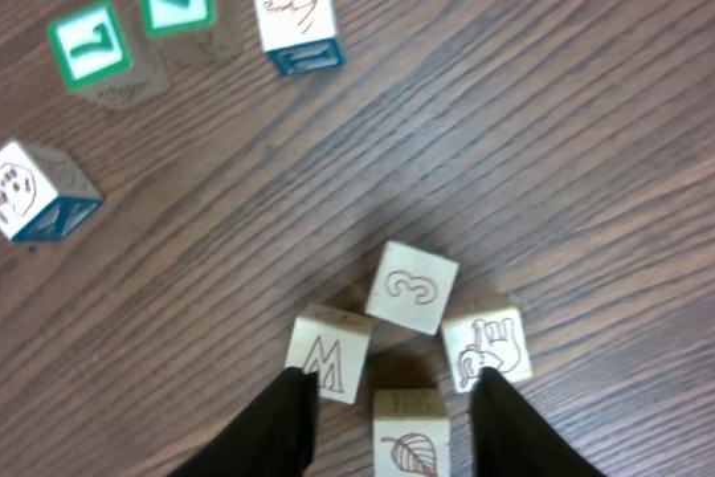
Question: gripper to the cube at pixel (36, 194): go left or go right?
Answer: Left

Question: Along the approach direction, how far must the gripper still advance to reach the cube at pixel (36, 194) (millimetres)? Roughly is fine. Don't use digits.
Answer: Ninety-five millimetres

